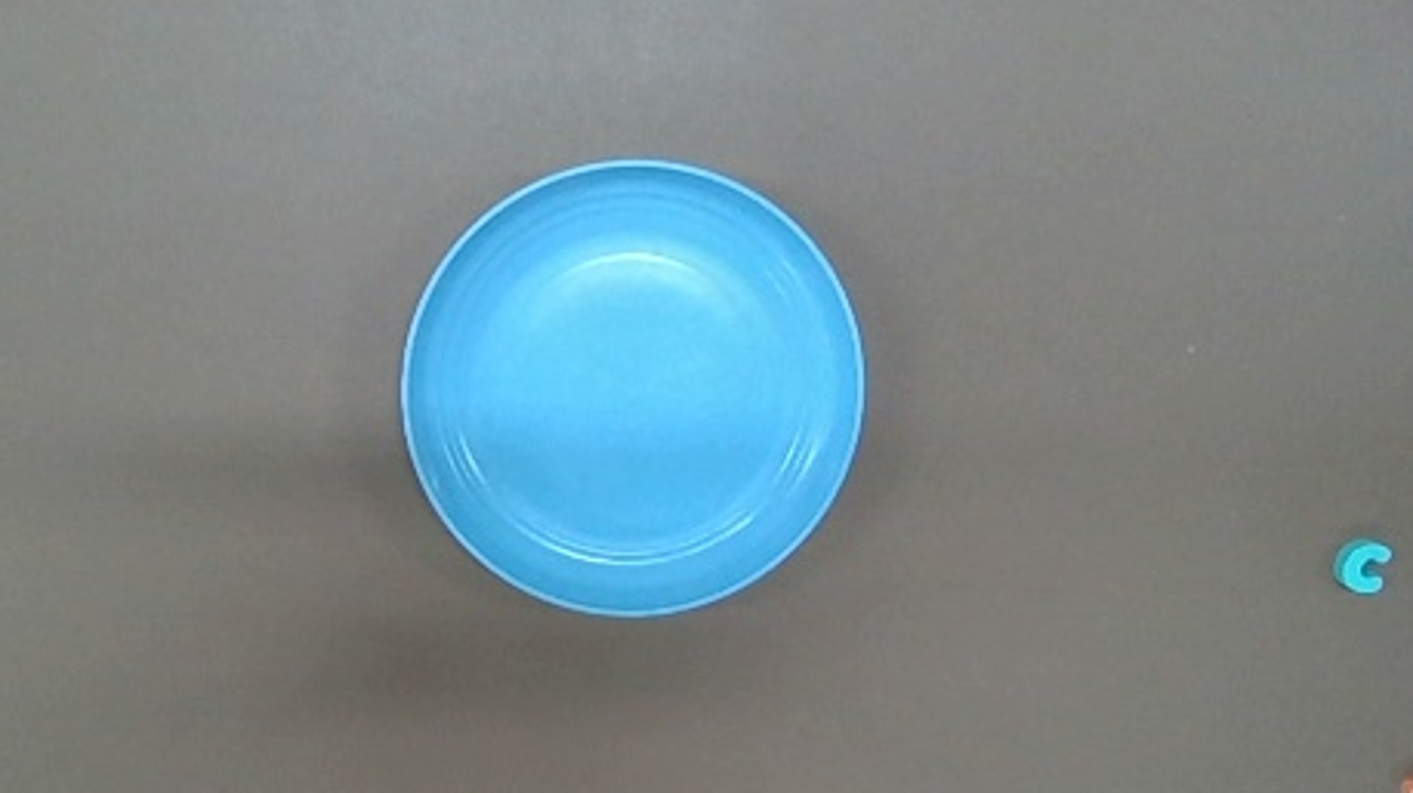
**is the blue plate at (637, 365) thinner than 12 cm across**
No

